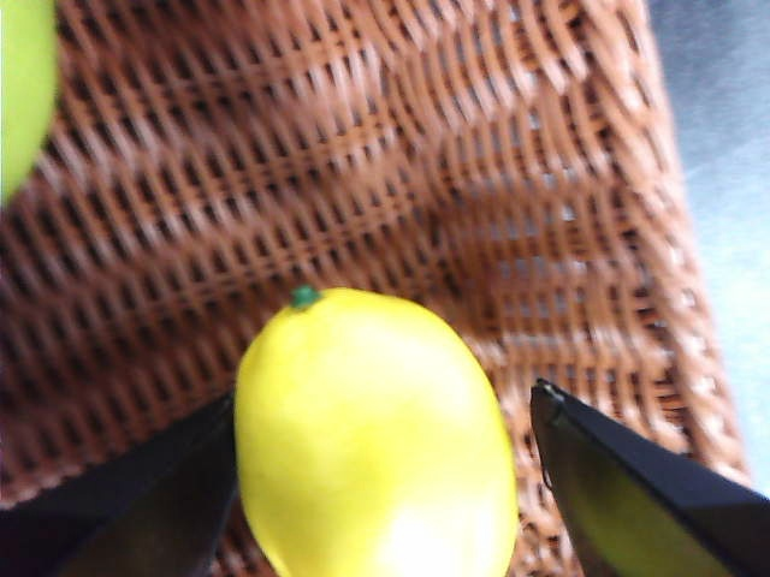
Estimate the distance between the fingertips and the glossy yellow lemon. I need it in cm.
3.4
